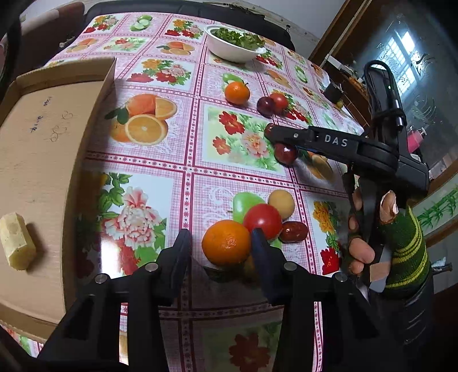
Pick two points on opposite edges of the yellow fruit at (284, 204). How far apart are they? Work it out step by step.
Actual span ≈ 2.8 cm
Endpoints: (272, 191), (293, 213)
Span in the image = √((293 - 272)² + (213 - 191)²) = 30 px
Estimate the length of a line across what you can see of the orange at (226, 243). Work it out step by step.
Actual span ≈ 3.2 cm
Endpoints: (226, 219), (226, 267)
Span in the image = 267 - 219 = 48 px
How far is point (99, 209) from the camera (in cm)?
11.3
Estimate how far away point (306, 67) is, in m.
0.46
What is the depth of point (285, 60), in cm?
42.1
